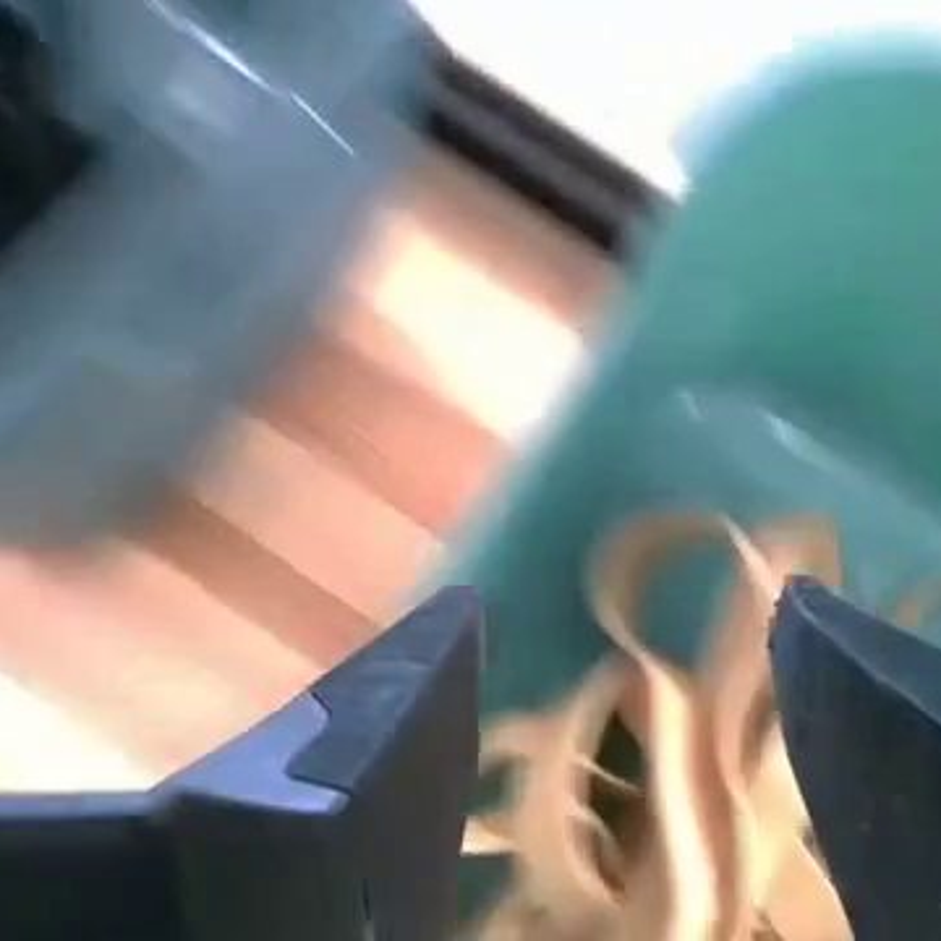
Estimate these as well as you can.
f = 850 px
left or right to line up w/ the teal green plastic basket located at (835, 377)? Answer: right
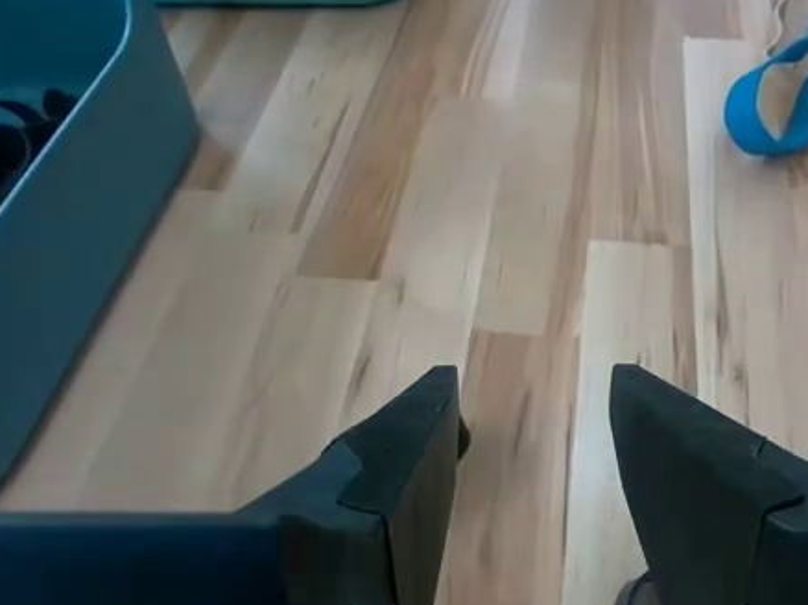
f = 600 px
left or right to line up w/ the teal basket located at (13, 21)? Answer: left
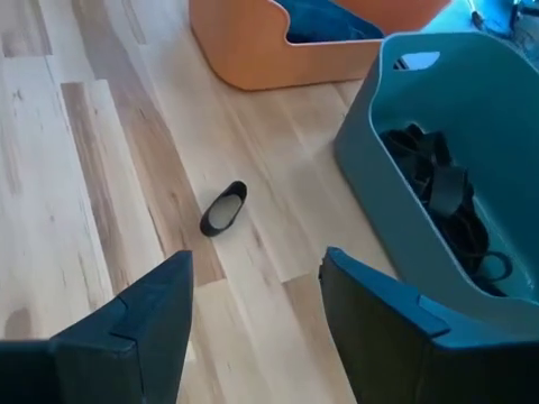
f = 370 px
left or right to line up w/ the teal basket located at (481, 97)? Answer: right
